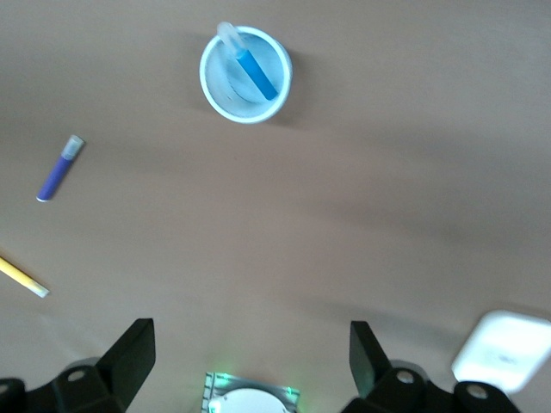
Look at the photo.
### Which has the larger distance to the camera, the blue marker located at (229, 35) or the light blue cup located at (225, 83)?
light blue cup

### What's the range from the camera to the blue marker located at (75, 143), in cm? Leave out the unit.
47.1

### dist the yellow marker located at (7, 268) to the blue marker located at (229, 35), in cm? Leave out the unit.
58.9

